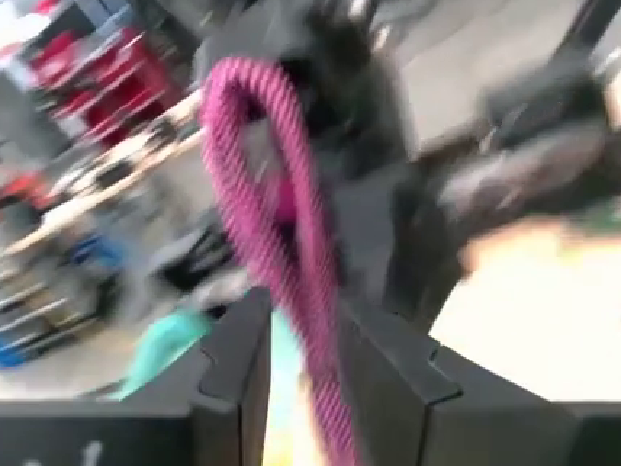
Prompt: Depth estimate for the spot at x=137, y=256, please. (Unit: inches)
Response: 119.3 in

Prompt: Depth estimate for the spot at x=155, y=156, please. (Unit: inches)
Response: 79.3 in

Prompt: Depth estimate for the spot at x=286, y=460, please. (Unit: inches)
Response: 19.0 in

Prompt: Depth estimate for the spot at x=214, y=301, please. (Unit: inches)
Response: 8.7 in

Prompt: Depth estimate for the spot at x=367, y=444, please. (Unit: inches)
Response: 3.4 in

